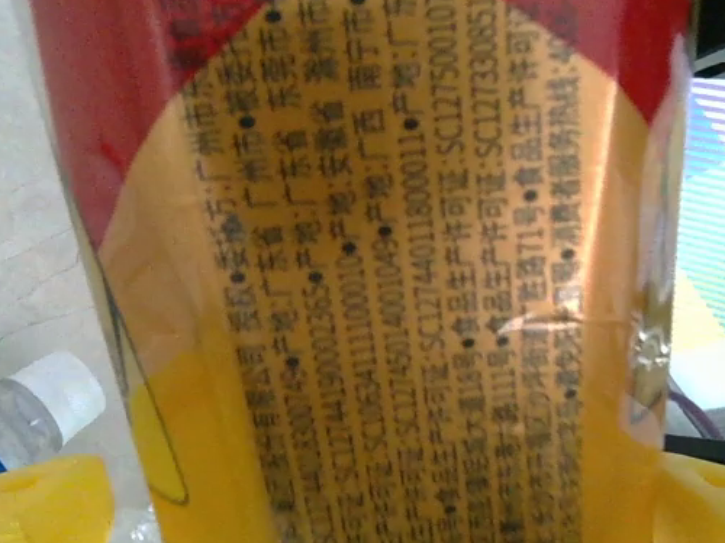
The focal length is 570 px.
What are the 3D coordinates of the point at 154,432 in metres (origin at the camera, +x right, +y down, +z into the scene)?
(-0.024, 0.018, 0.065)

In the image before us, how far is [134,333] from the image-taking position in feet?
0.201

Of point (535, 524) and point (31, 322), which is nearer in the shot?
point (535, 524)

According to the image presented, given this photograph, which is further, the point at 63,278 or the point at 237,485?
the point at 63,278

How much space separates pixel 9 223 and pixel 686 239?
0.537 meters

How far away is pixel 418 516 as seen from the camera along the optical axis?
2.56 inches

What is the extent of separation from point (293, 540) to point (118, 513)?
0.686 feet

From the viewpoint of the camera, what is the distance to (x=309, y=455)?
62 mm

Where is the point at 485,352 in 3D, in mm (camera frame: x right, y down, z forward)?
(13, 9, 60)

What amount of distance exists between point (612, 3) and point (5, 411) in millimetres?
207

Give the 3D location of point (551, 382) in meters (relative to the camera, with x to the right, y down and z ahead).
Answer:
(0.020, 0.012, 0.061)

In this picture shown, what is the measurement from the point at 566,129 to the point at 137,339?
0.161ft

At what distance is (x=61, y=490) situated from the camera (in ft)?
0.258

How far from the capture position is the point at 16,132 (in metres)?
0.268

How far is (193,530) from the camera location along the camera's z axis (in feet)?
0.223

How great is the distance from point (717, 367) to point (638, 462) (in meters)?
0.628

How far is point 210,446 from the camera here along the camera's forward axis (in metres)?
0.063

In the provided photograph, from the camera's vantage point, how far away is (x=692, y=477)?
0.257 ft

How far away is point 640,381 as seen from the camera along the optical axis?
65 millimetres

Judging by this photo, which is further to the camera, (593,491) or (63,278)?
(63,278)

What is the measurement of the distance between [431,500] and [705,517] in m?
0.037
